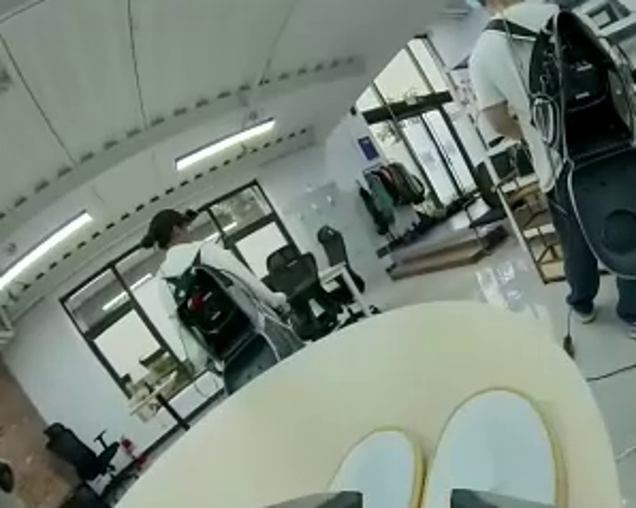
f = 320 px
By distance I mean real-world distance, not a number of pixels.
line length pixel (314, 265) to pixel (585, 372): 7.6 feet
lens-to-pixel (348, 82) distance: 14.6 feet
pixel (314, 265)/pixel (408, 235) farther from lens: Pixel (408, 235)
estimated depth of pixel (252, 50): 9.7 feet
